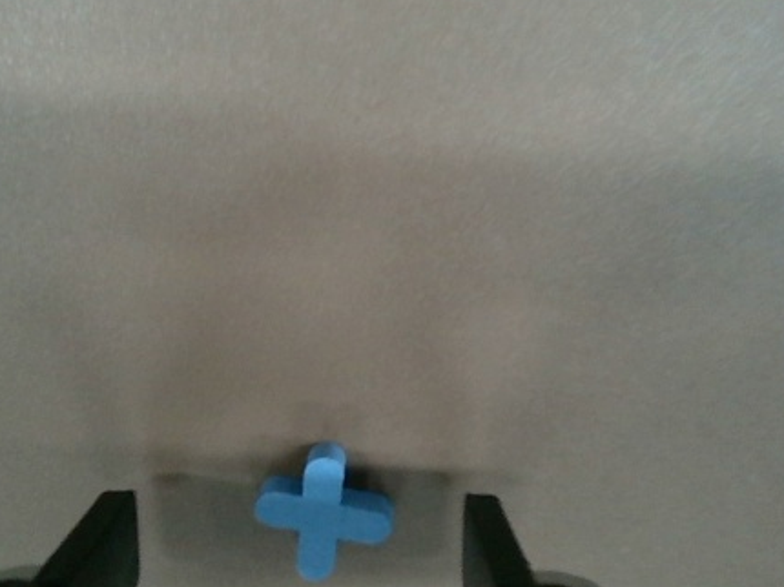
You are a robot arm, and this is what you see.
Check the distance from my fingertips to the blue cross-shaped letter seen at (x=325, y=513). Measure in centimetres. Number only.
1.9
